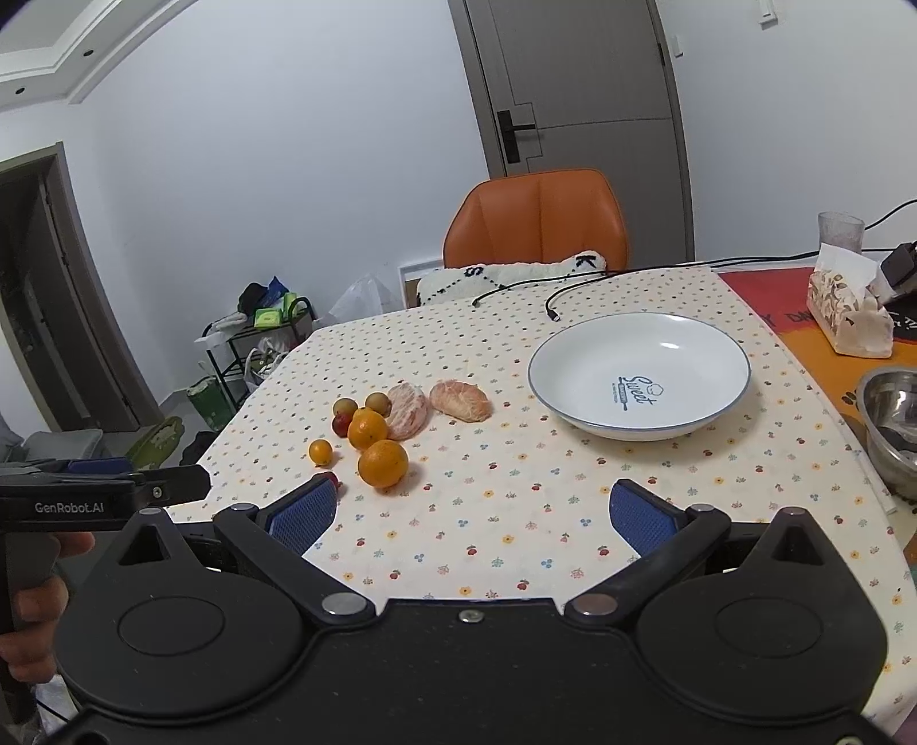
(1) Would a gripper starting at the right edge of the image have more or less risk of hitting the white plate located at (x=629, y=376) than one at the left edge?
[1] more
[2] less
Solution: 1
(2) Is the claim 'the white plate located at (x=629, y=376) is not on the left side of the photo' correct?
[1] no
[2] yes
Solution: 2
